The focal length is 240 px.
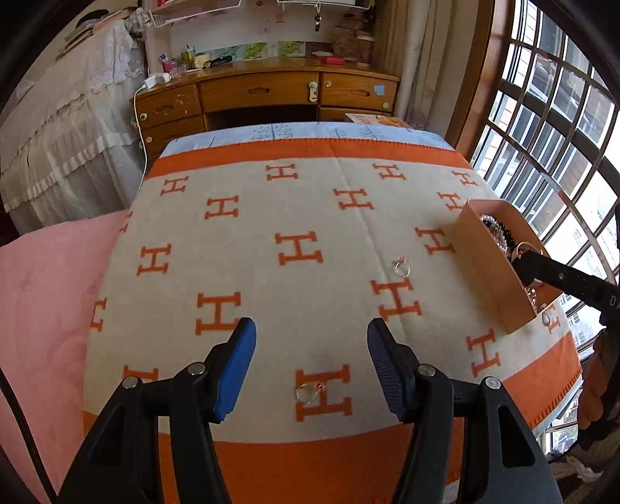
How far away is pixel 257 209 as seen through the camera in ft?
0.956

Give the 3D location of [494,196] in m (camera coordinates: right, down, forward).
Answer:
(0.364, -0.131, 0.349)

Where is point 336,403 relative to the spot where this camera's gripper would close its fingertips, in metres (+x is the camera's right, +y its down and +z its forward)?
(0.023, 0.079, 0.038)

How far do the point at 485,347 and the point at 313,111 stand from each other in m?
1.030

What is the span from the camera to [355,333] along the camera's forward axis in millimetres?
204

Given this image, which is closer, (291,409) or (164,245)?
(291,409)

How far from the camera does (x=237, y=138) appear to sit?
0.414 meters

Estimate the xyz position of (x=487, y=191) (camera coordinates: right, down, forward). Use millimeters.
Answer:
(354, -143, 358)

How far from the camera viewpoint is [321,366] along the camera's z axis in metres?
0.187

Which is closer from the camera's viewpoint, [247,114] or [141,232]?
[141,232]

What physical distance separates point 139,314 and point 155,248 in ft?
0.291

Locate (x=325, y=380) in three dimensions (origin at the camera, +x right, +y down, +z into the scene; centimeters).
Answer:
(1.4, 9.7, 18.0)

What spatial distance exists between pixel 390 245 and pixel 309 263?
0.321 ft

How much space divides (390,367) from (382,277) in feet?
0.539

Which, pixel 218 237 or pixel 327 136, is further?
pixel 327 136

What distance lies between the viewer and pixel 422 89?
733 millimetres

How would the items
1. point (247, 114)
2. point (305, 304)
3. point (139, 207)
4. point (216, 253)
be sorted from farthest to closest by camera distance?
point (247, 114), point (139, 207), point (216, 253), point (305, 304)

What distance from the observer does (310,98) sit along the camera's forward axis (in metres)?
0.813

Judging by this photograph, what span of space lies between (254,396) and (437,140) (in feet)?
2.047

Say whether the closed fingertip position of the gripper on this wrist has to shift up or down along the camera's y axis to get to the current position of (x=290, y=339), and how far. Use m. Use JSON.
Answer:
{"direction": "down", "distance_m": 0.031}

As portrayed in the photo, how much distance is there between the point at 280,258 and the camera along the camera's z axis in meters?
0.249

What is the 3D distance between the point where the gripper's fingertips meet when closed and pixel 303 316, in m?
0.084

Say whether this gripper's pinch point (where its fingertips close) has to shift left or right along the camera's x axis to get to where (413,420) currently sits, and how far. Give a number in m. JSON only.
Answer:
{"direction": "right", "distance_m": 0.035}

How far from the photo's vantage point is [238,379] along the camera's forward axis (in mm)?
86

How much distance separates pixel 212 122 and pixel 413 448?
116.6 centimetres

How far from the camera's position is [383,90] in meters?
0.783

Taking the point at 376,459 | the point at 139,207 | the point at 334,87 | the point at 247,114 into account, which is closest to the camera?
the point at 376,459
